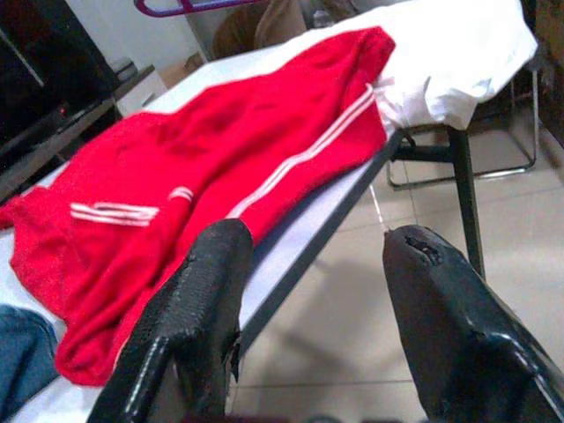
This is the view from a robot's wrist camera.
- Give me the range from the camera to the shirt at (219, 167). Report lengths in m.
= 0.320
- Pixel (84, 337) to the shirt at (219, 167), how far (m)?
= 0.166
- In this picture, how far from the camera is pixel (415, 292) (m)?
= 0.077
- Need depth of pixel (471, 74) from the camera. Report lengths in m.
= 0.344
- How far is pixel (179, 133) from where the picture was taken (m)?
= 0.452
